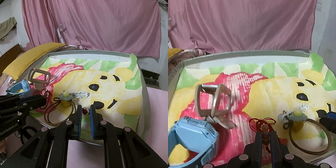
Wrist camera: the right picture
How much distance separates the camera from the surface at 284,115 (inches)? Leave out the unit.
5.7
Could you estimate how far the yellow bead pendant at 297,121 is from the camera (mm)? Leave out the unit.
127
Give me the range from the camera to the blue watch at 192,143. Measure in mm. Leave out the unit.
94
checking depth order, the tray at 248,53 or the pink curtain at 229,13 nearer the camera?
tray
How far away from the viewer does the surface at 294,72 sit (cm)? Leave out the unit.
25.5
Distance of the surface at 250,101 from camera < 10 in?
Yes
